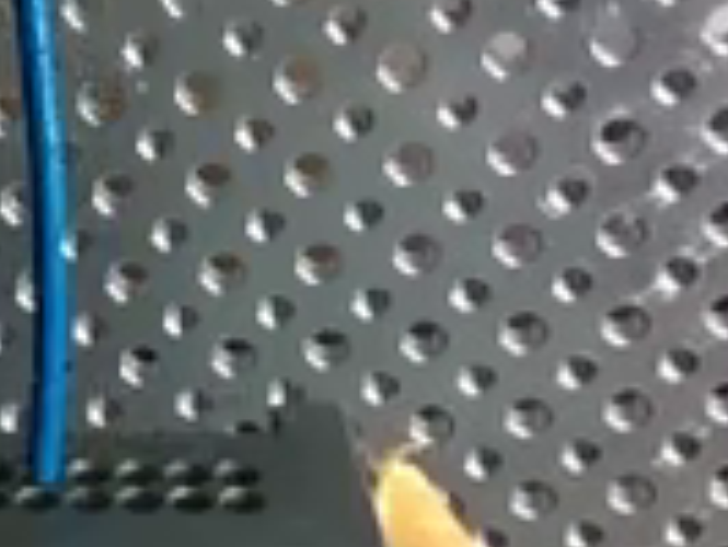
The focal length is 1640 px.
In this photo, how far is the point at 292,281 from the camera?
348mm

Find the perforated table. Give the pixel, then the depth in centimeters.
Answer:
(670, 144), 34.0 centimeters

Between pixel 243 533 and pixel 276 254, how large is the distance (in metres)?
0.23

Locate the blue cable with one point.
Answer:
[41,62]

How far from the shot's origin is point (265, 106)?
0.33m

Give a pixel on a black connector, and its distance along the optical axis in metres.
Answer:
(90, 544), 0.114 metres

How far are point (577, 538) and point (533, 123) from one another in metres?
0.10

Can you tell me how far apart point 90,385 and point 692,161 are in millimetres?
131

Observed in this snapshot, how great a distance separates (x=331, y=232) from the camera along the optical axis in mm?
344

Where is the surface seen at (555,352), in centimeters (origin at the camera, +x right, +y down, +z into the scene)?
(3.9, 1.7, 35.6)

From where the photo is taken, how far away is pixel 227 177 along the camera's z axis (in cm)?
34.2

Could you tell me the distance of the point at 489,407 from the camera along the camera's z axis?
36.1cm

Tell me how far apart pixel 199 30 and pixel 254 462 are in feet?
0.69

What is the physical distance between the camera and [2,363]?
35.2 centimetres

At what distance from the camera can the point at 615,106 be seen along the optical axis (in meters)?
0.34

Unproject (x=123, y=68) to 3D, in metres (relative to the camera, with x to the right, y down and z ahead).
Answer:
(-0.048, -0.041, 0.328)

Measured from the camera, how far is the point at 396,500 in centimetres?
13.1
